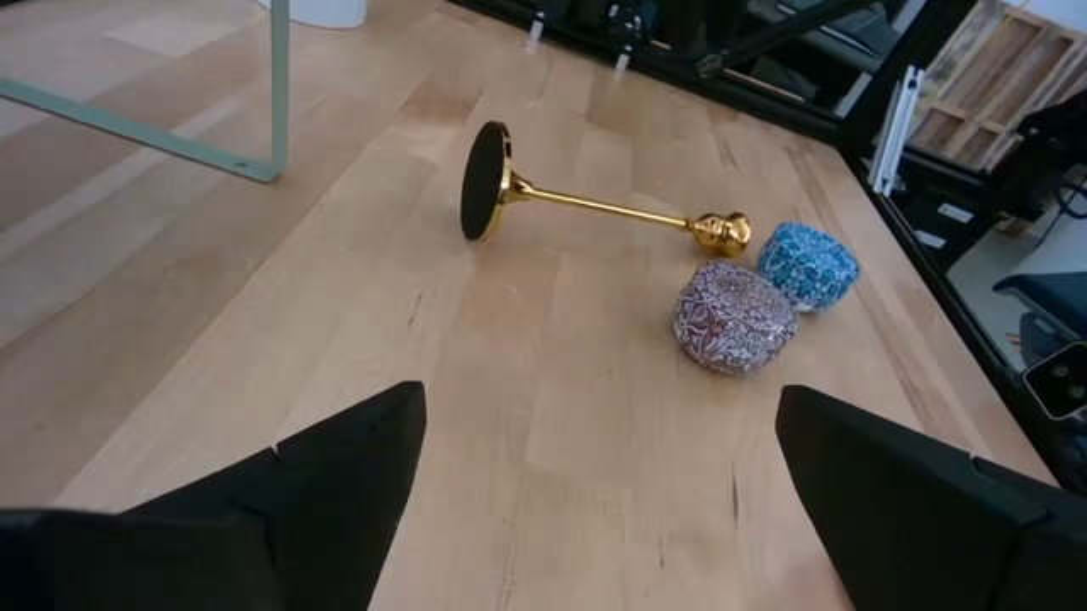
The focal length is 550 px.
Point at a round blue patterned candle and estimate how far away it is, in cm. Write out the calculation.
Location: (809, 265)
Edges: (775, 232), (841, 298)
Apparent span = sqrt((841 - 775)**2 + (298 - 232)**2) = 93 px
True span ~ 6.3 cm
Depth = focal length * true span / apparent span = 550 * 6.3 / 93 = 37.3 cm
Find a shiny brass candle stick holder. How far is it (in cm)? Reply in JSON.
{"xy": [496, 187], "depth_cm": 29.6}
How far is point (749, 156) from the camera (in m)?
0.588
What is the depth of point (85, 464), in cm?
17.8
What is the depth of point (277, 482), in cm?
6.5
